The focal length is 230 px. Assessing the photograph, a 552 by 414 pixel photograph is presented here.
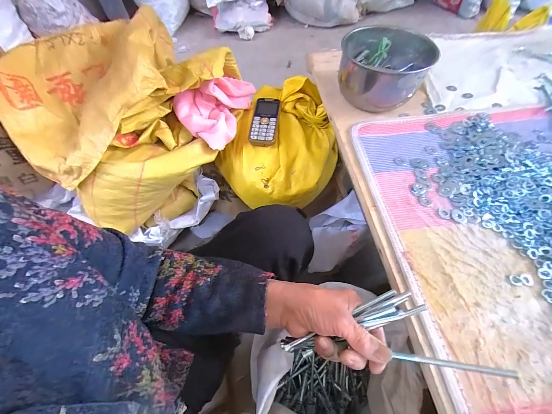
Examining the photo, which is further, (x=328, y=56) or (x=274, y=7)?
(x=274, y=7)

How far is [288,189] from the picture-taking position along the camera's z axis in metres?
0.491

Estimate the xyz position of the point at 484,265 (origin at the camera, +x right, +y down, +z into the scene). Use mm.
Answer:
(276, 78, 310)

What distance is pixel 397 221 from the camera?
33.8cm

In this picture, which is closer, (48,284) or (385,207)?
(48,284)

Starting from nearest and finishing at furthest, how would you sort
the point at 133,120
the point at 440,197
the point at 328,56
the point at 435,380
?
the point at 435,380 → the point at 440,197 → the point at 133,120 → the point at 328,56

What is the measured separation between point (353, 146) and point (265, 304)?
11.90 inches

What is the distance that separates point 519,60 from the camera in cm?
58.4

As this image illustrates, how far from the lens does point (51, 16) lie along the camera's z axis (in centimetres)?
119.7

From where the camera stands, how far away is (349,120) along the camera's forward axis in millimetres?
461

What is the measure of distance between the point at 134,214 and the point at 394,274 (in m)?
0.503

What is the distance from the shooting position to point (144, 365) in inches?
9.77

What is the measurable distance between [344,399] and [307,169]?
1.599ft

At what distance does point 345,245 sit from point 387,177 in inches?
10.37

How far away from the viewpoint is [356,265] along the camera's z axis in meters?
0.623

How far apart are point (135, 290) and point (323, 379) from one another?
1.418ft

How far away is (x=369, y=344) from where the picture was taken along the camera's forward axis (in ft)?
0.800

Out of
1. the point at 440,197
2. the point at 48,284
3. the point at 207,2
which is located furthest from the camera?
the point at 207,2

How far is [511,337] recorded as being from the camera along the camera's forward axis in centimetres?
26.9

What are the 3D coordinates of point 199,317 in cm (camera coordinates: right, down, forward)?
(-9.8, 14.2, 30.1)

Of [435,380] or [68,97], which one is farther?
[68,97]

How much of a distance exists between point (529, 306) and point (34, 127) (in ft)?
2.573

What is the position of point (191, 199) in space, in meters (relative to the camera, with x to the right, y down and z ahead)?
(-0.213, -0.020, 0.587)
